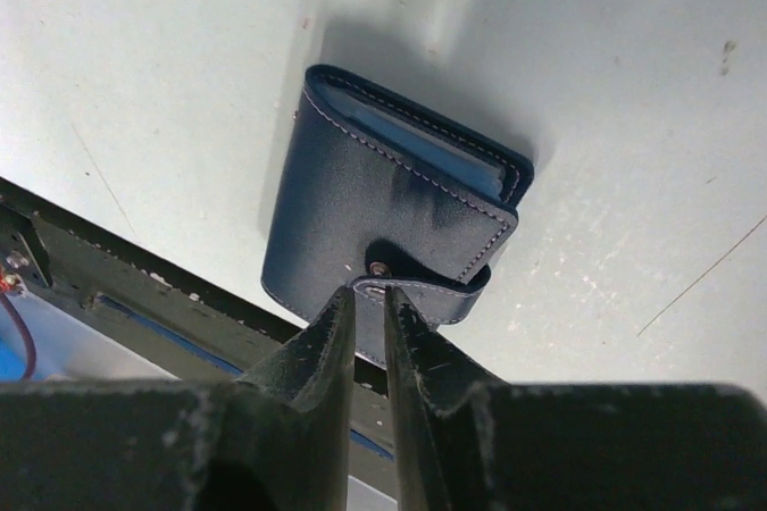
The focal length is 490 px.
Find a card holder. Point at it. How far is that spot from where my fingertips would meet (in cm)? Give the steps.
Where the fingertips would meet: pixel (369, 296), depth ≈ 14.9 cm
Card holder: pixel (401, 192), depth ≈ 14.9 cm
Ahead = object depth - fingertip depth = 14.9 - 14.9 = 0.0 cm
Right of the fingertips ≈ 1.0 cm
Down from the fingertips ≈ -3.2 cm
Total distance = √(ahead² + right² + down²) = √(0.0² + 1.0² + (-3.2)²) = 3.4 cm
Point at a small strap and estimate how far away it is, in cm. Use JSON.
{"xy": [442, 301], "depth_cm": 16.9}
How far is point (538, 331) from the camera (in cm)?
18.4
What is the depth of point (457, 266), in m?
0.157
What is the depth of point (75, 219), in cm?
30.1
